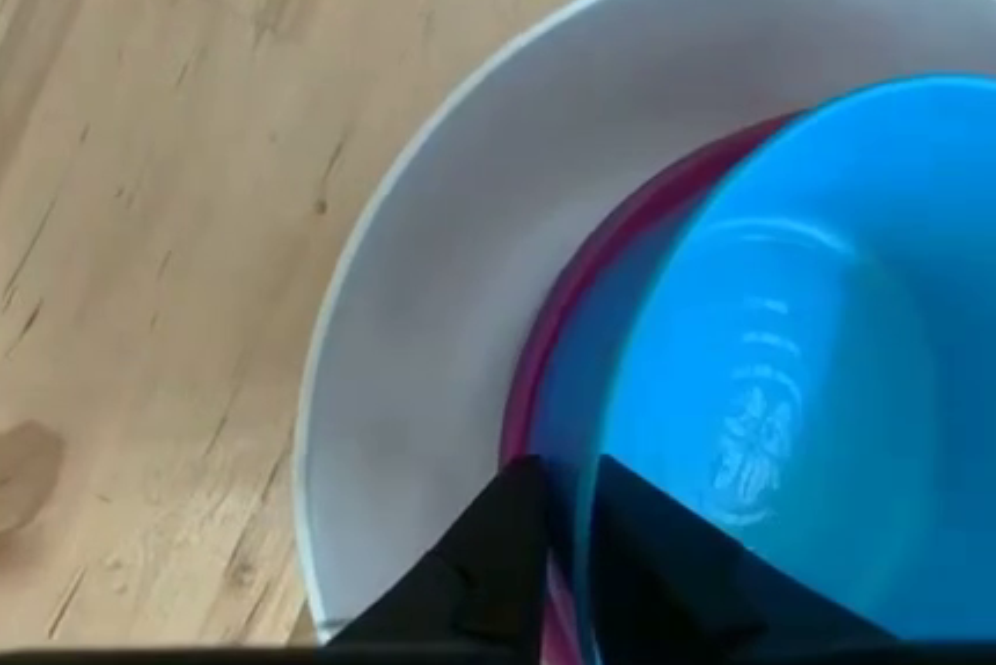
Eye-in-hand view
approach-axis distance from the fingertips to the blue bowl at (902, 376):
0.04 m.
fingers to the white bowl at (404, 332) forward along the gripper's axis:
0.04 m.
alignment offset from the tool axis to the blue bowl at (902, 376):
Right by 0.07 m and up by 0.00 m.
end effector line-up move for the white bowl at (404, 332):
Left by 0.03 m and up by 0.01 m.
